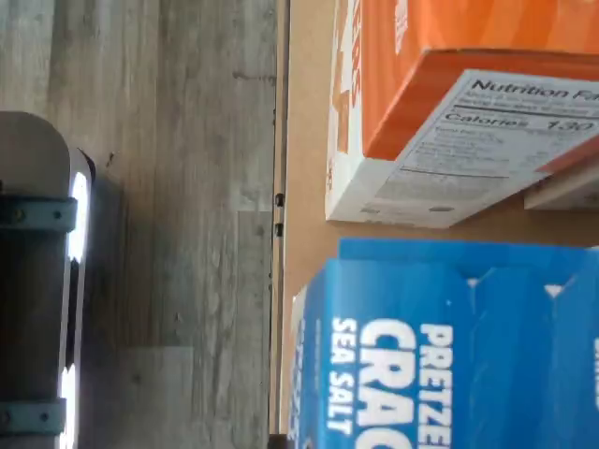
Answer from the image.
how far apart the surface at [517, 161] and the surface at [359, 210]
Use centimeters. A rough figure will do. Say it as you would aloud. Eleven centimetres.
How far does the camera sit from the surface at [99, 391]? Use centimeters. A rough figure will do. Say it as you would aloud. Ninety-eight centimetres.
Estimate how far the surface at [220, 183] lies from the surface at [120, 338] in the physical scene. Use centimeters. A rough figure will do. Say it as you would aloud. Thirty-three centimetres.
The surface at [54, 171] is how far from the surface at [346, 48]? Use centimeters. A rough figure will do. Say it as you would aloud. Fifty-six centimetres.
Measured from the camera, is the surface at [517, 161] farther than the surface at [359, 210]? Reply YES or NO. NO.
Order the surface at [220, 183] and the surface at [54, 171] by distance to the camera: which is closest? The surface at [54, 171].
